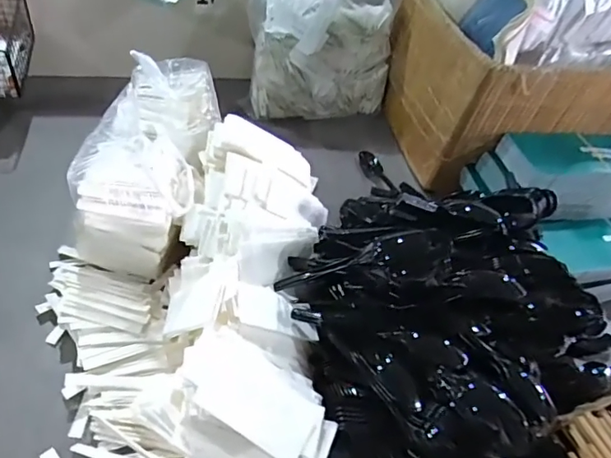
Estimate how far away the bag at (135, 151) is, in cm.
62.3
